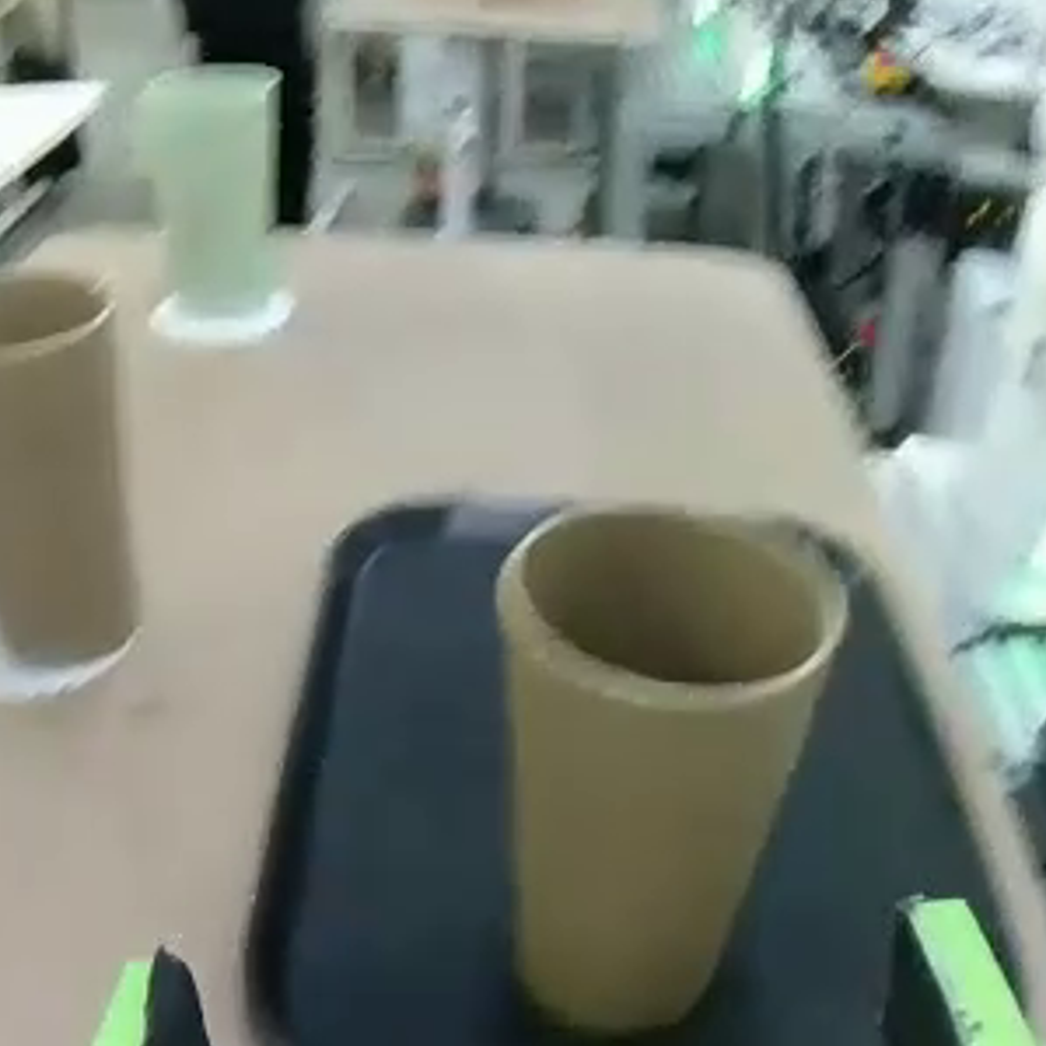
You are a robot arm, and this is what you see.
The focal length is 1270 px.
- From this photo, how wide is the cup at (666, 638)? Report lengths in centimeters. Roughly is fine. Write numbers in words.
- seven centimetres
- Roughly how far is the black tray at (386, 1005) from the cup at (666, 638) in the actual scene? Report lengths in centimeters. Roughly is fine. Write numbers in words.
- fifteen centimetres
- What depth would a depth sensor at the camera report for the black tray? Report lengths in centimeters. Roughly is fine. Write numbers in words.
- forty centimetres
